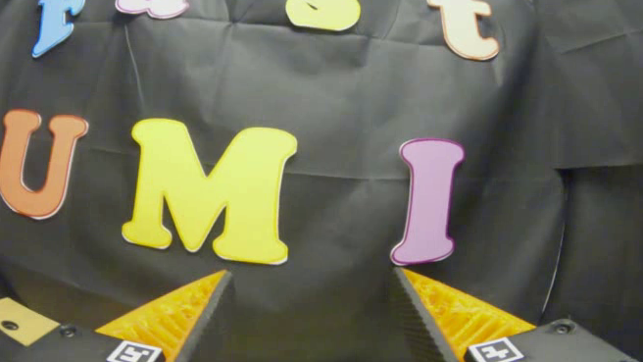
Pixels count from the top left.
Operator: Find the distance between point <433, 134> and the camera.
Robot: ~29.3 inches
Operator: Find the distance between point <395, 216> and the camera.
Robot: ~27.8 inches
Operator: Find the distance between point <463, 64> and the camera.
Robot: ~31.8 inches
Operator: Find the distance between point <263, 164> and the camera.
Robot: ~27.6 inches
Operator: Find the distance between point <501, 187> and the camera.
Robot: ~29.5 inches
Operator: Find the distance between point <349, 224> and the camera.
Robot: ~27.5 inches
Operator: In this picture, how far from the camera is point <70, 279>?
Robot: ~22.7 inches
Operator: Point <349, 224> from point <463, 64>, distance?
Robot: ~24.4 inches
